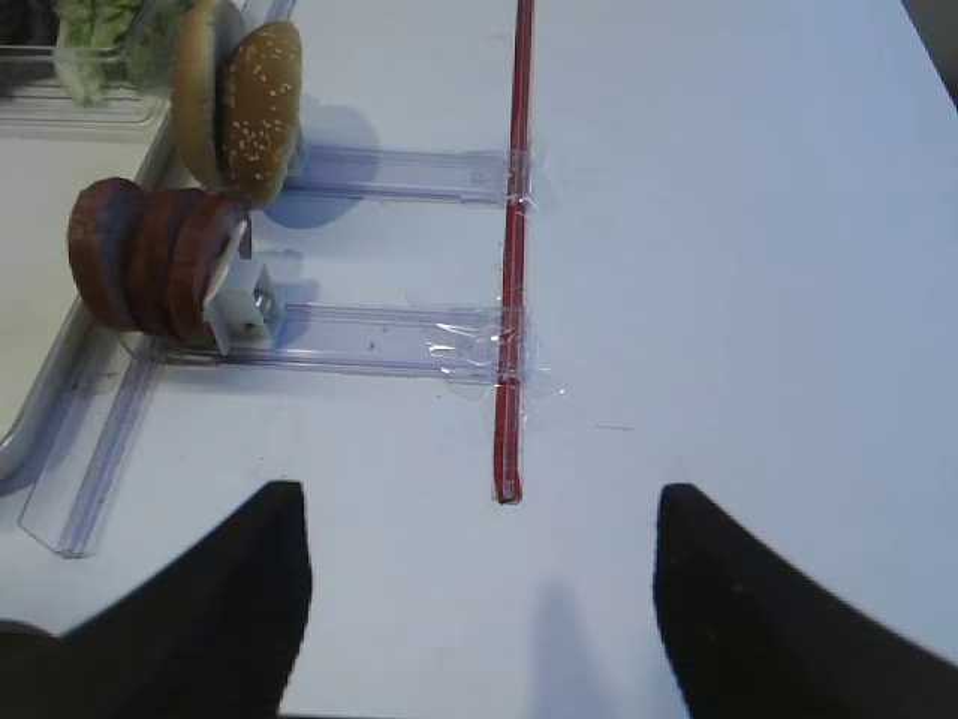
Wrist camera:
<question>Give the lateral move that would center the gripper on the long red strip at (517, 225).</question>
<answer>I'd say 0.8 inches right.</answer>
